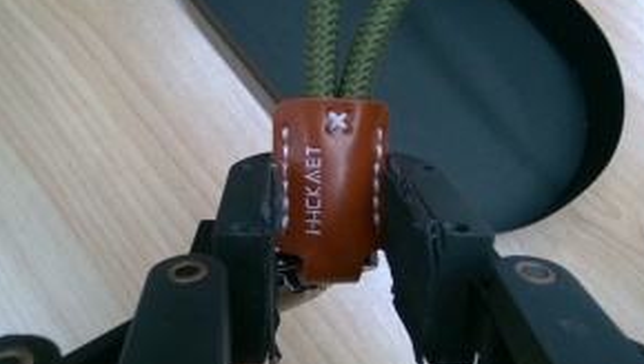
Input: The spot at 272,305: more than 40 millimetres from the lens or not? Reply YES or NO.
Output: YES.
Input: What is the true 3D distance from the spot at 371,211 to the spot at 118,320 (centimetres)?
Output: 18.7 centimetres.
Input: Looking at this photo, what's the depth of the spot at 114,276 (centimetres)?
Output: 24.2 centimetres.
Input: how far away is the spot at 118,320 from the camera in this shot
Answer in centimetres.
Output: 23.7 centimetres.
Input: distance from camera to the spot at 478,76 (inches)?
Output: 10.9 inches.
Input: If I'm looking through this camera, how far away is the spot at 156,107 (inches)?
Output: 10.4 inches.
